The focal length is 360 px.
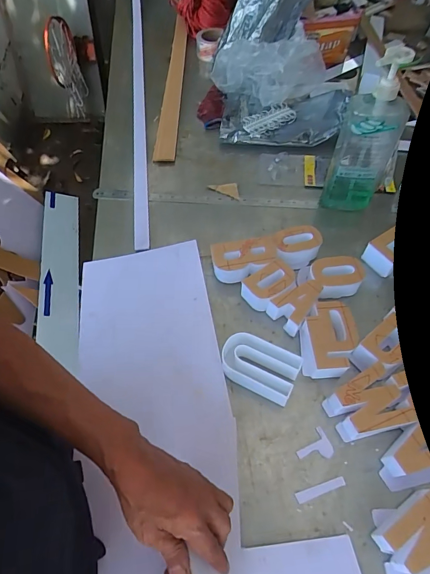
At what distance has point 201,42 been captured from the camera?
1049 mm

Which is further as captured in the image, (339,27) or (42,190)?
(42,190)

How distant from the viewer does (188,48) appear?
1095mm

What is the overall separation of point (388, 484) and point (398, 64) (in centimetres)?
57.8

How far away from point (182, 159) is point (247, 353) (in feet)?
1.622

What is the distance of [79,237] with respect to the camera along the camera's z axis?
5.512 ft

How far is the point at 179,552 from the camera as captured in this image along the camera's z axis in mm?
356

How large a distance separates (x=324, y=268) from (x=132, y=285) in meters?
0.326

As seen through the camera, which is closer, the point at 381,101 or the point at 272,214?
the point at 381,101

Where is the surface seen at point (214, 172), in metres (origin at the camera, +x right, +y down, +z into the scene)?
(-0.002, -0.257, 0.799)

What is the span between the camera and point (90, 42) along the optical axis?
1.883m

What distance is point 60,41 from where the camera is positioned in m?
1.663

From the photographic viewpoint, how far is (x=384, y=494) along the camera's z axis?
0.467m

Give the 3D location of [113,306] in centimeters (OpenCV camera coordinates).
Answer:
(-17.0, 3.2, 60.1)

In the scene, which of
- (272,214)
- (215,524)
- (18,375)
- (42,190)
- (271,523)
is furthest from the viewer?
(42,190)

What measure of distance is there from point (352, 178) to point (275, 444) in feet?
1.563

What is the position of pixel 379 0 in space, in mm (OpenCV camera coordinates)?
(552, -965, 1188)

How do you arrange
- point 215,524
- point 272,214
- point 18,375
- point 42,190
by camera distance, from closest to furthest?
1. point 18,375
2. point 215,524
3. point 272,214
4. point 42,190

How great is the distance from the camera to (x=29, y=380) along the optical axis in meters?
0.339

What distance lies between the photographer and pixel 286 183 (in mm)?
767

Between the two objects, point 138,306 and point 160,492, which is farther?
point 138,306

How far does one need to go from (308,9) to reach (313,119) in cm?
28.1

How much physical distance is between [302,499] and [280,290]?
286mm
